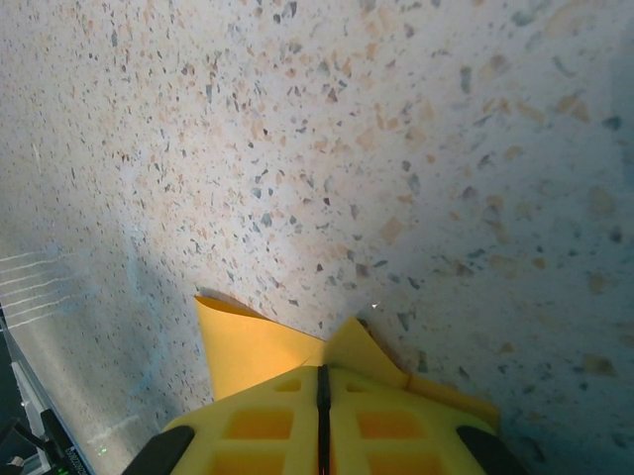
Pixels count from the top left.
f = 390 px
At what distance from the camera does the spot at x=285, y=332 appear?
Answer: ~0.100 m
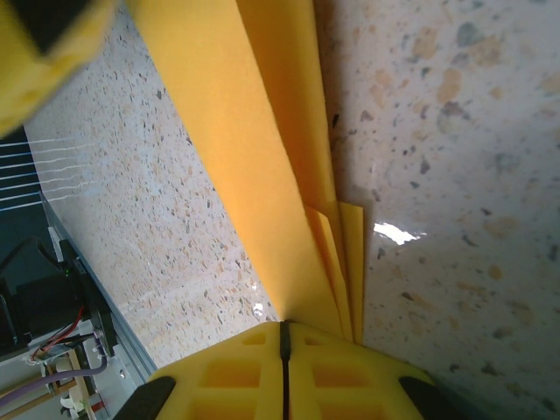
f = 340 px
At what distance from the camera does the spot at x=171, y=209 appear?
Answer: ~0.142 m
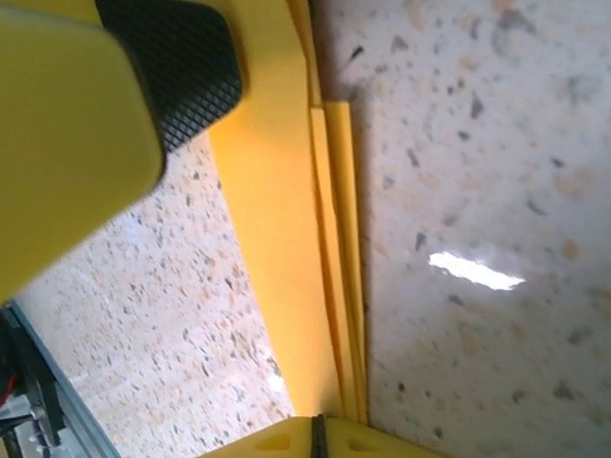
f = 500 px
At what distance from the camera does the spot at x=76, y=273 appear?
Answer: ~0.219 m
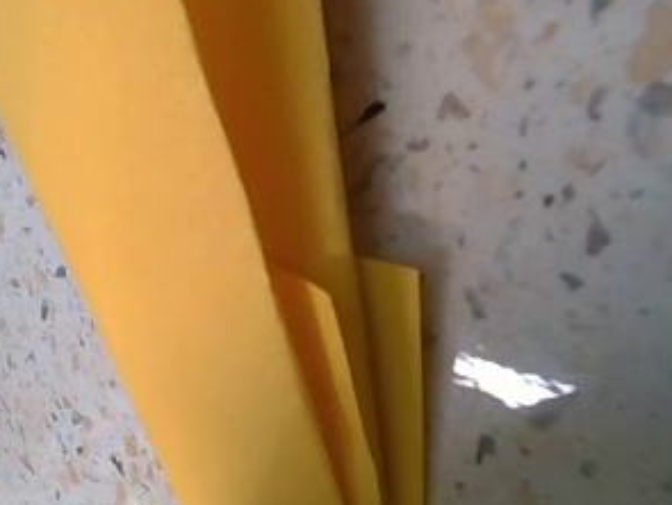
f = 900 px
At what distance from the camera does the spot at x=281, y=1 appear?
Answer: ~0.068 m
